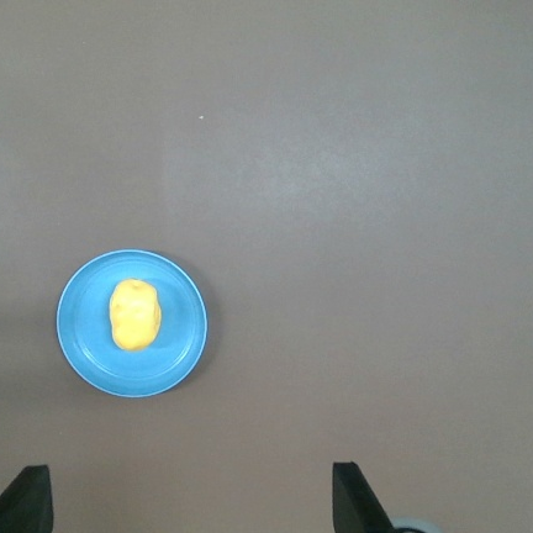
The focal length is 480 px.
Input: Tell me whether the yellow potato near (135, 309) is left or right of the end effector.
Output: Left!
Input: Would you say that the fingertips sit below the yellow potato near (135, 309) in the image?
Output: Yes.
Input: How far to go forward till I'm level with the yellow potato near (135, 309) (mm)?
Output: It's 431mm.
